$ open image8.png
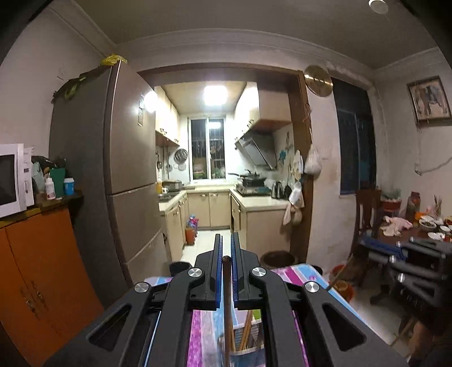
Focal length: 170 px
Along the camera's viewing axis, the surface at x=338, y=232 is 156 centimetres out.
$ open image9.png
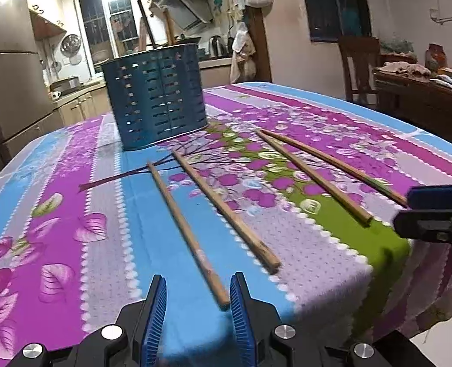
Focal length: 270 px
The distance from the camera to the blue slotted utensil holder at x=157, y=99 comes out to 37 centimetres.
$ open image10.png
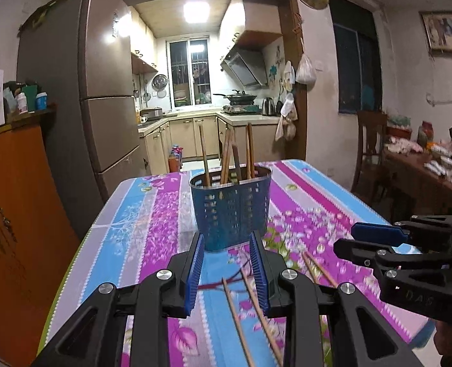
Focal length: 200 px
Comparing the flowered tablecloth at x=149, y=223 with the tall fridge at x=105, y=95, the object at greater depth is the tall fridge.
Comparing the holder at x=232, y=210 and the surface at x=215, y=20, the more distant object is the surface at x=215, y=20.
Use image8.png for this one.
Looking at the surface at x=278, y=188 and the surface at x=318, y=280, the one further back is the surface at x=278, y=188.
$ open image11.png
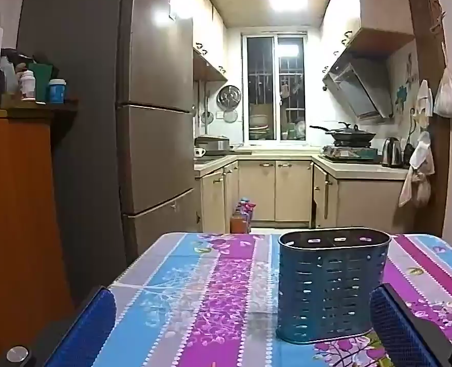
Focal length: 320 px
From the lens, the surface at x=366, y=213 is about 175 centimetres away.
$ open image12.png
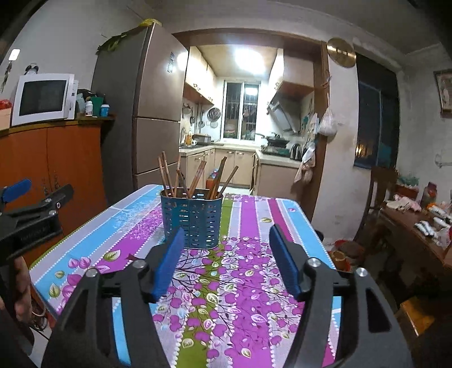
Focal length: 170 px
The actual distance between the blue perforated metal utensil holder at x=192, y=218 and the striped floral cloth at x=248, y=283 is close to 20 centimetres.
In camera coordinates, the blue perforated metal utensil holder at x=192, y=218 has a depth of 40 centimetres.
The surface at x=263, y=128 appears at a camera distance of 350 centimetres.
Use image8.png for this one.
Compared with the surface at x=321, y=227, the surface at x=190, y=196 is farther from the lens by 164 centimetres.
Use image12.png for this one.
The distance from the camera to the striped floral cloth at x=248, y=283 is 33 centimetres.
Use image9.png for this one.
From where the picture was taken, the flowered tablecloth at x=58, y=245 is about 20 centimetres away.
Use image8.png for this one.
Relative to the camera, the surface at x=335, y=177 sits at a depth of 146 centimetres.
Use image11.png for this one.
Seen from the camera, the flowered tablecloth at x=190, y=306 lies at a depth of 49 centimetres.
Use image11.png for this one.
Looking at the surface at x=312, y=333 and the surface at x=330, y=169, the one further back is the surface at x=330, y=169.
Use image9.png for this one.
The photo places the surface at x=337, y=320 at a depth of 14 centimetres.
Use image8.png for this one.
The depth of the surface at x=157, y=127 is 186 centimetres.
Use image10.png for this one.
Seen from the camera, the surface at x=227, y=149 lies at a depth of 38 centimetres.
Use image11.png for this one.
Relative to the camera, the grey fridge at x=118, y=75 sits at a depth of 93 centimetres.
